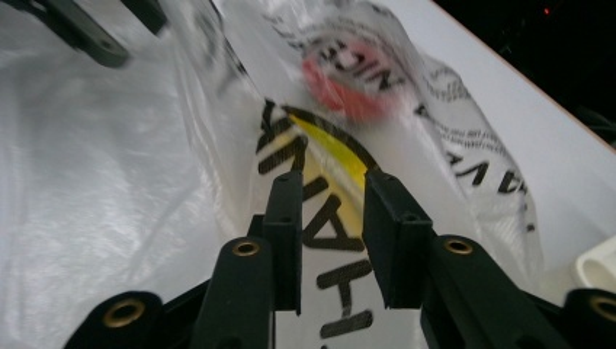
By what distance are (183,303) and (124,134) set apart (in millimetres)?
190

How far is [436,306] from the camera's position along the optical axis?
69 millimetres

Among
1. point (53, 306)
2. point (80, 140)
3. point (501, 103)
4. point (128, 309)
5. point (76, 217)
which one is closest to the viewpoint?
point (128, 309)

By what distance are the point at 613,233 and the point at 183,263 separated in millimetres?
335

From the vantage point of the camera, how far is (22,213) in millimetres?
171

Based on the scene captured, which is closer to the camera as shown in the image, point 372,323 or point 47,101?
point 372,323

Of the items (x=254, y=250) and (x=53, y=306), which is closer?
(x=254, y=250)

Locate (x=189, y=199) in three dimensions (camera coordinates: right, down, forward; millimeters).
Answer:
(-74, 16, 198)

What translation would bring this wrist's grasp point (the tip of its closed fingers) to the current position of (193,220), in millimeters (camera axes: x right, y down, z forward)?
(-78, 21, 79)

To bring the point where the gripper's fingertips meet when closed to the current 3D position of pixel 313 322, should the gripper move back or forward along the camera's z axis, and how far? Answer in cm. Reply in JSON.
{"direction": "forward", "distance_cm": 5.6}

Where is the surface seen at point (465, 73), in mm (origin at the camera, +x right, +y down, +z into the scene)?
(182, -116, 361)

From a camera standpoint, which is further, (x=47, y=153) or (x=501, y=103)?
(x=501, y=103)

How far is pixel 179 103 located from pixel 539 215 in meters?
0.300

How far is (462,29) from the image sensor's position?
43.0 cm

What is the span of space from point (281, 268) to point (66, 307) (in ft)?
0.463

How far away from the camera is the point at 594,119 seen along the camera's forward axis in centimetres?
161.7

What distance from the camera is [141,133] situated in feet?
0.718

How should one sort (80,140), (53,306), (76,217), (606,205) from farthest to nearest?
(606,205) → (80,140) → (76,217) → (53,306)

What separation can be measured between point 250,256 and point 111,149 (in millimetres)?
186

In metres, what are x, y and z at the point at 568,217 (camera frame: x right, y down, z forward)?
(0.218, 0.036, 0.261)

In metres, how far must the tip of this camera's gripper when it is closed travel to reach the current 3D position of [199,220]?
0.111

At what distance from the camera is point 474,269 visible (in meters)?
0.061

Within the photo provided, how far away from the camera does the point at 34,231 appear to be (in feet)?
0.549

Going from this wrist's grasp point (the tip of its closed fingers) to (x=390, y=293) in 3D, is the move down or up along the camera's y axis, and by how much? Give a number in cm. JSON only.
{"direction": "down", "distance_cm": 2.3}

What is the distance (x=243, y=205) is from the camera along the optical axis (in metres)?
0.193

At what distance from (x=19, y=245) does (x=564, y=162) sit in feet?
1.399

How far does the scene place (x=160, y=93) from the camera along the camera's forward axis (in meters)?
0.243
